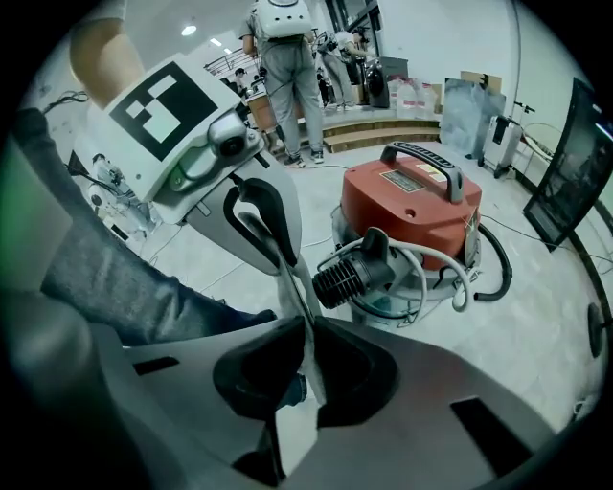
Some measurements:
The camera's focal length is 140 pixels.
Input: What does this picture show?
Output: A fisheye view past a gripper's jaws shows a second gripper with a black and white marker, a red machine with a black handle on a pale floor, and people in the background.
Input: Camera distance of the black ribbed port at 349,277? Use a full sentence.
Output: From the lens, the black ribbed port at 349,277 is about 15.9cm away.
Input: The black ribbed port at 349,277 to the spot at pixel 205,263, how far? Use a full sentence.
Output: The spot at pixel 205,263 lies at a distance from the black ribbed port at 349,277 of about 102.4cm.
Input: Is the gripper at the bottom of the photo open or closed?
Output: It looks nearly closed, with its black tips close together around a thin, pale item.
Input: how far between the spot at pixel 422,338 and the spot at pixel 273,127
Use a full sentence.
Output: The distance separating the spot at pixel 422,338 and the spot at pixel 273,127 is roughly 211.0cm.
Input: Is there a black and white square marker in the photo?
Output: Yes, there is a black and white square marker.
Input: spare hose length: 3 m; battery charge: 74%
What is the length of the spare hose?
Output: The spare hose is 3 m long.
